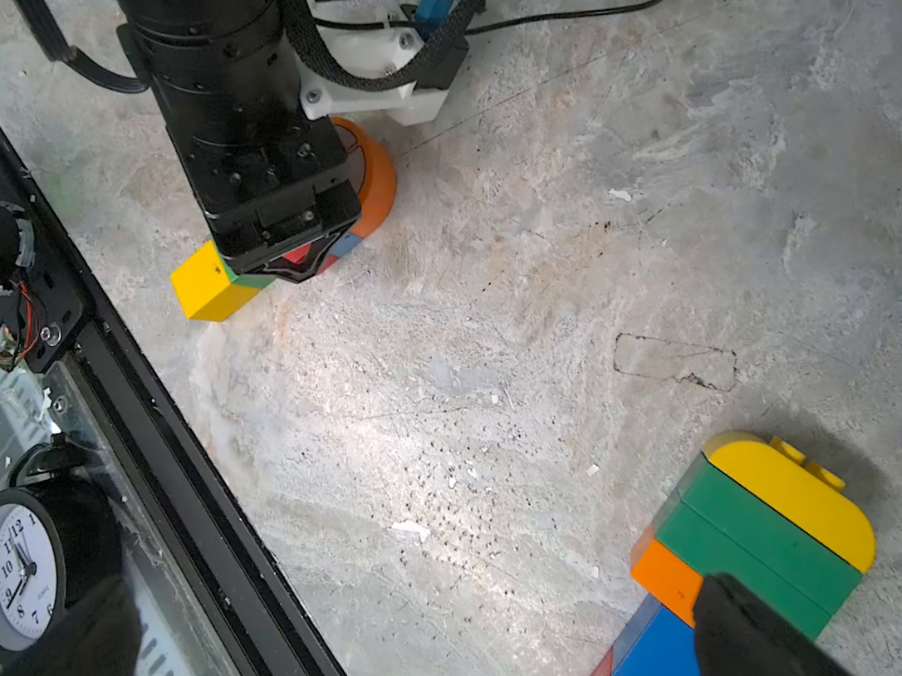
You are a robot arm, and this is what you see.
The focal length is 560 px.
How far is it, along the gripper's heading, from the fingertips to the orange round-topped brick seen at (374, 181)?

around 24.7 cm

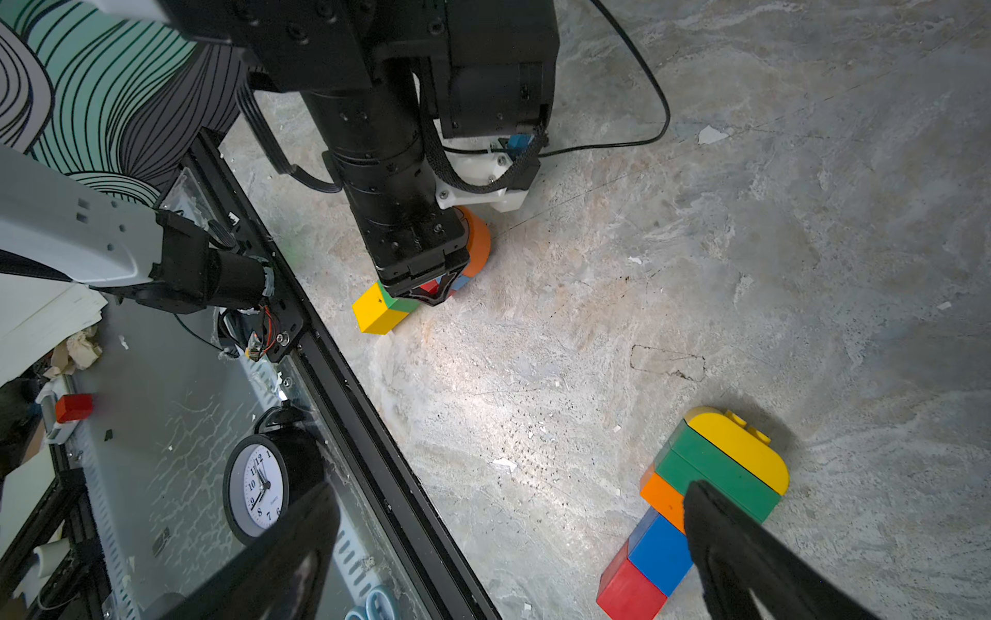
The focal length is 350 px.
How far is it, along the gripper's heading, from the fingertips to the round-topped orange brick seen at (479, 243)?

around 24.9 cm

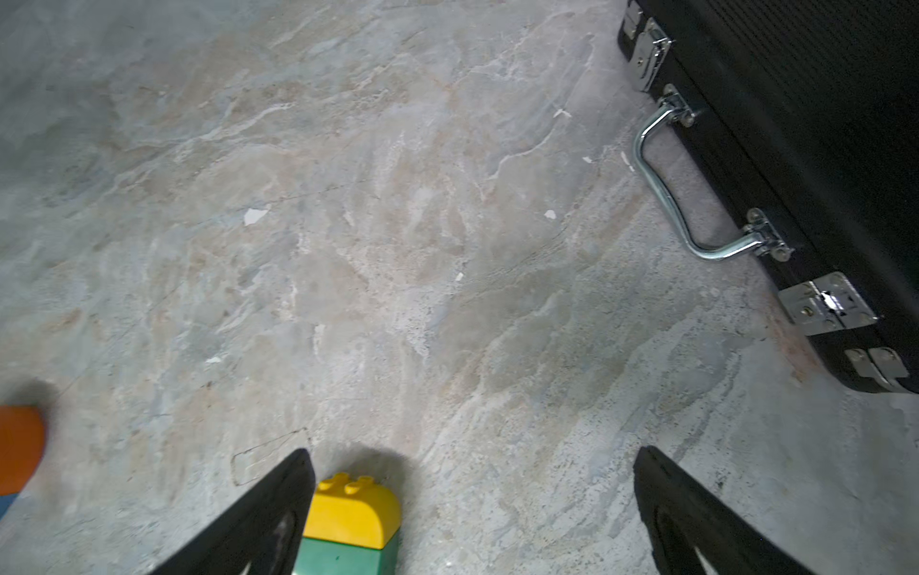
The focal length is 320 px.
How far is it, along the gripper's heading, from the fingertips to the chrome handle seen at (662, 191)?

around 18.5 cm

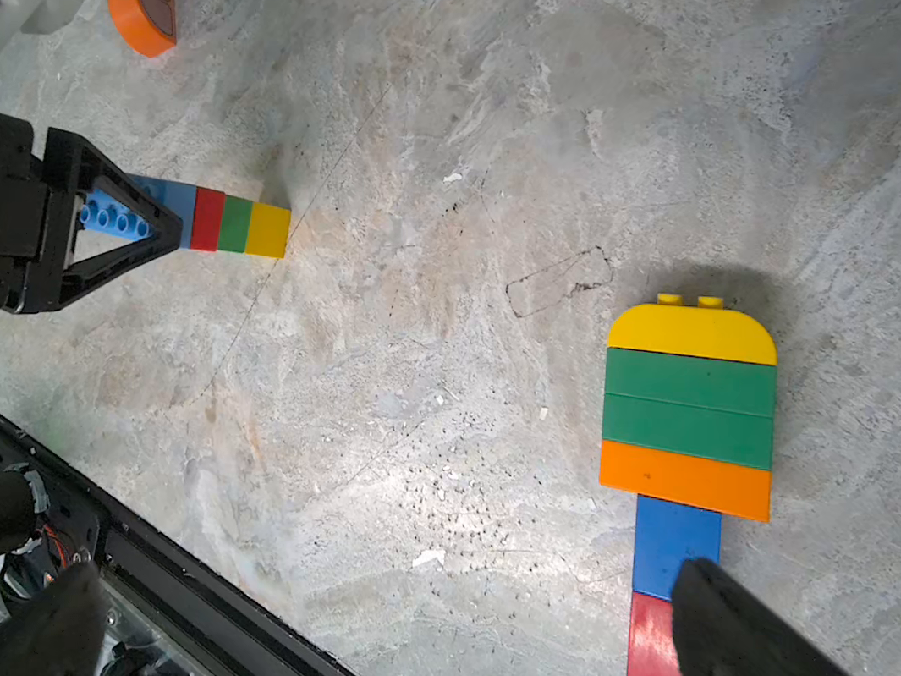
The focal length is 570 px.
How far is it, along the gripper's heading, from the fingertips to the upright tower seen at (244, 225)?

around 26.4 cm

